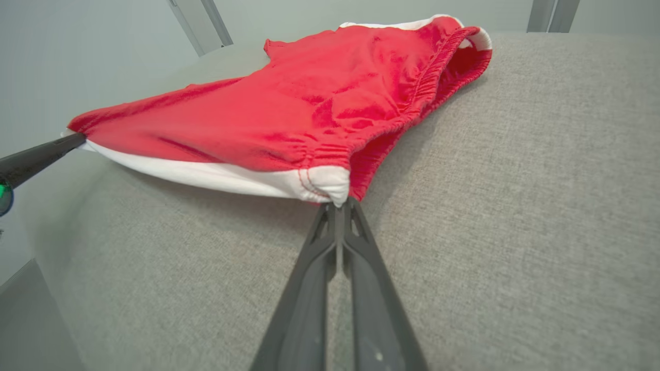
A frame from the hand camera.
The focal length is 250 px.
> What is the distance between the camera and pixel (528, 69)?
approx. 0.203 m
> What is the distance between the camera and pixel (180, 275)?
approx. 0.162 m
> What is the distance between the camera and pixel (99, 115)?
approx. 0.268 m
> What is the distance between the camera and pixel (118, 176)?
approx. 0.257 m
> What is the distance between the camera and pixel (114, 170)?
approx. 0.267 m
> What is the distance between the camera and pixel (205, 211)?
approx. 0.187 m
